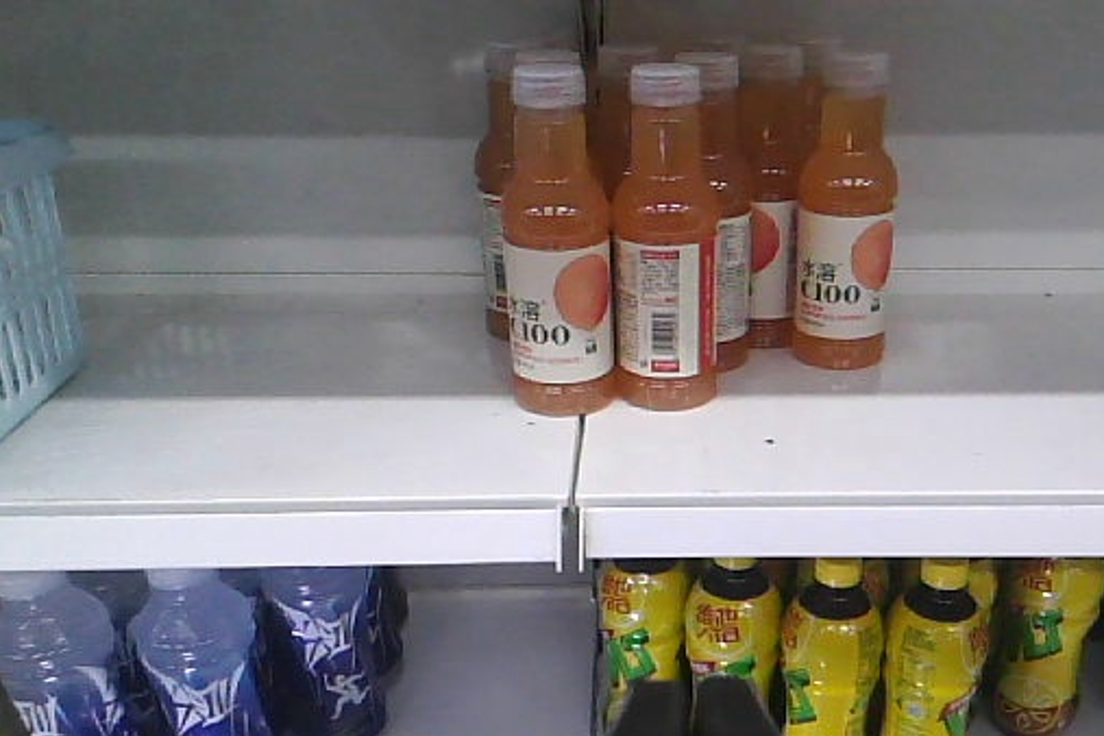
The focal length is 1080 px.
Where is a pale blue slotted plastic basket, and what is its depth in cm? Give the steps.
Location: (35, 310)
Opposite edges: (40, 125), (40, 401)
Size in the image = 401 − 125 = 276 px
Physical size ≈ 16.1 cm
Depth = focal length × physical size ÷ size in the image = 1080 × 16.1 ÷ 276 = 63.0 cm
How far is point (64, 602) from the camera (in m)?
0.671
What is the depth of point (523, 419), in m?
0.658
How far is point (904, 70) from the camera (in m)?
0.798
